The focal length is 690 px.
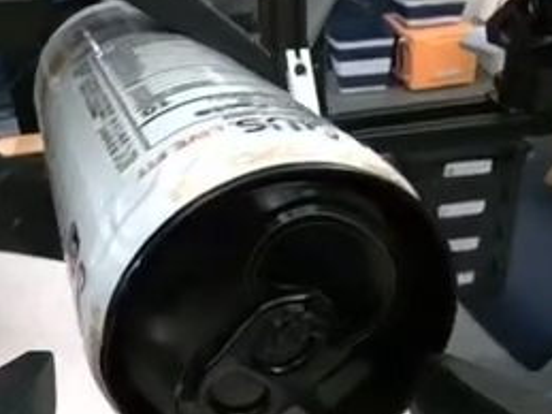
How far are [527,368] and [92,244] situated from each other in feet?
3.562

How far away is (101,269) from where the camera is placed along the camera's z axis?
0.290 ft

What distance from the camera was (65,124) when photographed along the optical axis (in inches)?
5.19

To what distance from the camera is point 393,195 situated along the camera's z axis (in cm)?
9.3

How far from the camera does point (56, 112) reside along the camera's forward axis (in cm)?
14.2

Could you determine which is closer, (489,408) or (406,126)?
(489,408)

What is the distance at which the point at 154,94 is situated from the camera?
0.386ft

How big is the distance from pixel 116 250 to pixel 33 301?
443 mm

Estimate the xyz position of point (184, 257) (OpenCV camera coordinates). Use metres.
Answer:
(-0.012, 0.006, 0.085)

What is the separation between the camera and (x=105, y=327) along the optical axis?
0.084m

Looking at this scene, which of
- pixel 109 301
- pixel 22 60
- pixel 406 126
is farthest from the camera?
pixel 22 60

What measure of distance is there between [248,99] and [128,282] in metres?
0.039

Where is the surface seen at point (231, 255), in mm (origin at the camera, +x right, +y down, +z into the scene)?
(-6, 6, 87)

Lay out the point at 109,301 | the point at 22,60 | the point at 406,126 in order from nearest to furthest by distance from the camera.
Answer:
1. the point at 109,301
2. the point at 406,126
3. the point at 22,60

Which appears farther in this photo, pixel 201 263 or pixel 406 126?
pixel 406 126

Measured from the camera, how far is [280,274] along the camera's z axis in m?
0.091

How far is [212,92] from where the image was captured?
11.2 centimetres

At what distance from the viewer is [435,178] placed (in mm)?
721

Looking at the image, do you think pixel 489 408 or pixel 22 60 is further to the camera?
pixel 22 60

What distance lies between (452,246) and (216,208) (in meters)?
0.700

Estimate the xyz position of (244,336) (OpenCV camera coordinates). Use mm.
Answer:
(-5, 17, 91)

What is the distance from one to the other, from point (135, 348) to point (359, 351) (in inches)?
1.34
